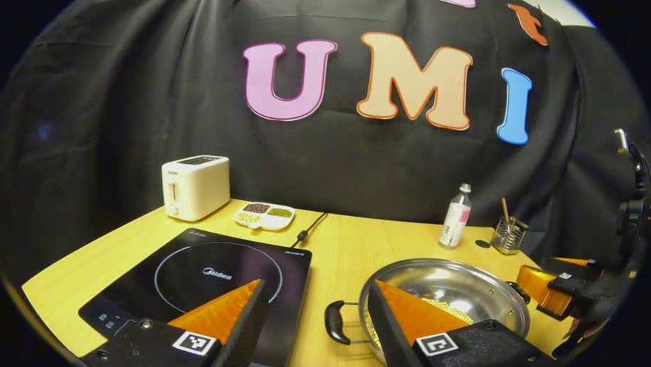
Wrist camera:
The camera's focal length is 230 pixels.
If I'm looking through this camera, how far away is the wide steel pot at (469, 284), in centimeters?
Close to 28.0 cm.
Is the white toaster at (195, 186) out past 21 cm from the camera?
Yes
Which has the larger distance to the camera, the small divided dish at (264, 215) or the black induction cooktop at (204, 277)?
It's the small divided dish.
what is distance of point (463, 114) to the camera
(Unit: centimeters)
I'd estimate 53.7 cm.
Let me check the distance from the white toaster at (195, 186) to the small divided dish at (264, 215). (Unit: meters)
Straight line: 0.202 m.
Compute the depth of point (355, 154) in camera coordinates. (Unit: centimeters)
The camera is 63.3 cm from point (355, 154).
